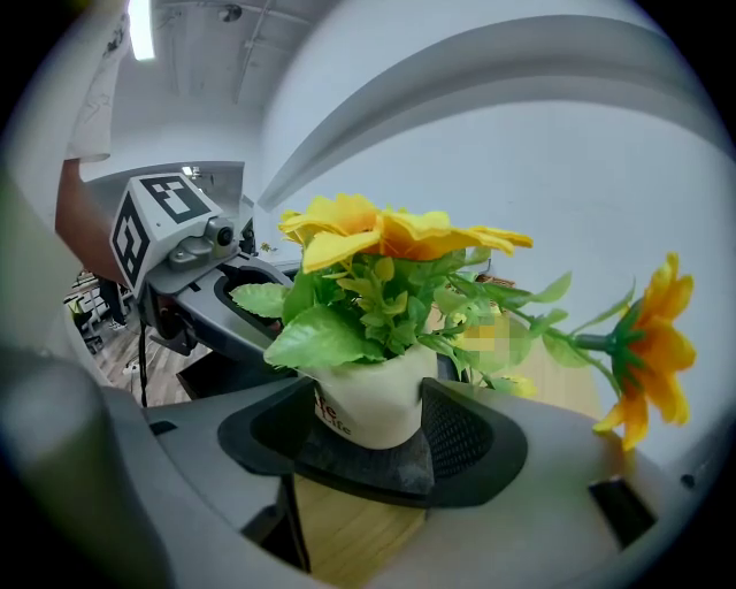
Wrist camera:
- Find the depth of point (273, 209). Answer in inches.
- ~79.3 in
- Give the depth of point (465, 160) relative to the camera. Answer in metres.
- ~0.388 m
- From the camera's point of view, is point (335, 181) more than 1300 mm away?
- no
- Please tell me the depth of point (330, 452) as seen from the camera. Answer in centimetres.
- ~11.8 cm
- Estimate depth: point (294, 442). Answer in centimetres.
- ~6.6 cm
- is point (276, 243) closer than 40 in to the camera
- no
